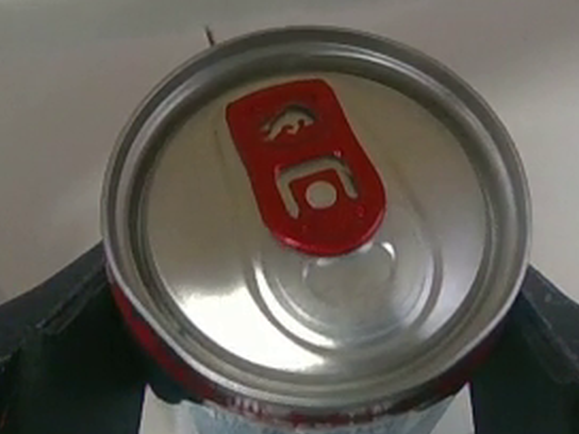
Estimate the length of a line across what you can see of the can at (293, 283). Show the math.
Real span: about 5.0 cm
Edges: (143, 347), (524, 187)
Apparent span = sqrt((524 - 143)^2 + (347 - 187)^2) = 413 px
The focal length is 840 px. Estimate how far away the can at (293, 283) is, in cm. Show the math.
Distance = focal length * real span / apparent span = 840 * 5.0 / 413 = 10.2 cm
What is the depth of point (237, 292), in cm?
9.6
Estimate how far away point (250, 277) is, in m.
0.096
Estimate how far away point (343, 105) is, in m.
0.109
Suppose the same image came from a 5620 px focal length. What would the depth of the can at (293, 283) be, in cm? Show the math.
Distance = focal length * real span / apparent span = 5620 * 5.0 / 413 = 68.0 cm
